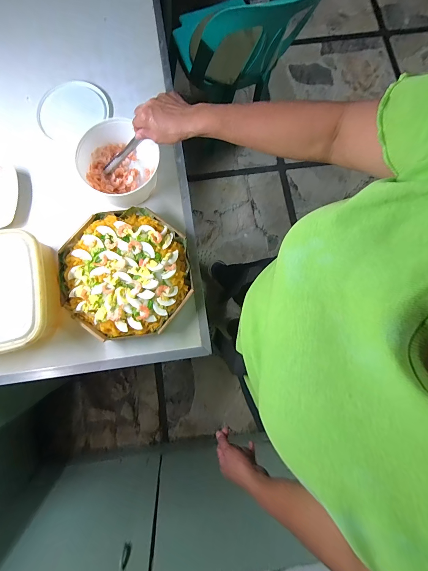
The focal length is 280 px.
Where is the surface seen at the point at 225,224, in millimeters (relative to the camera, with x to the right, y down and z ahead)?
(38, -312, 1336)

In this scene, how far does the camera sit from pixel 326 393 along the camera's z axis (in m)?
0.230

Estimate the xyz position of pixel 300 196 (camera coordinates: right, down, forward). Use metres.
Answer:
(0.397, -0.445, 1.358)

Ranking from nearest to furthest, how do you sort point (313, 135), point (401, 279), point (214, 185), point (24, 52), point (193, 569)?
1. point (401, 279)
2. point (313, 135)
3. point (24, 52)
4. point (193, 569)
5. point (214, 185)

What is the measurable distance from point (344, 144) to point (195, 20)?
107.7cm

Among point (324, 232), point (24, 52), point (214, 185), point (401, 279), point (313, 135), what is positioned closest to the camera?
point (401, 279)

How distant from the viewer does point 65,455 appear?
1.120 metres

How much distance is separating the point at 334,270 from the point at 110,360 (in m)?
0.470

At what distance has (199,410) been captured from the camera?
1277mm

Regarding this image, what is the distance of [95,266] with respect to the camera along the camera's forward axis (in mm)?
512

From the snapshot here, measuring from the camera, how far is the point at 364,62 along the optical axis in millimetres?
1427

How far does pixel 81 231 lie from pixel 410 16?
2078 millimetres

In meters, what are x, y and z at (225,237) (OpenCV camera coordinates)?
(0.039, -0.247, 1.326)

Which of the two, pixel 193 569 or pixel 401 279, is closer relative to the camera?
pixel 401 279

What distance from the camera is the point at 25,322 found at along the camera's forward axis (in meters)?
0.444

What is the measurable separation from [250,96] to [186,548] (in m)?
1.783

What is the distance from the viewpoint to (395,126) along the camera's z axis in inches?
9.65

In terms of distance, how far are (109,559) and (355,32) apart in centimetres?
233.2

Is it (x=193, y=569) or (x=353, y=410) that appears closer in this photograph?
(x=353, y=410)

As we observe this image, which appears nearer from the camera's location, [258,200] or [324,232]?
[324,232]

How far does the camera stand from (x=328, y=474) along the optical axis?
0.721 feet

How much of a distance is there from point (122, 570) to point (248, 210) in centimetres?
125.8

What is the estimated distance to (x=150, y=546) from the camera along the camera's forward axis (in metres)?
0.815
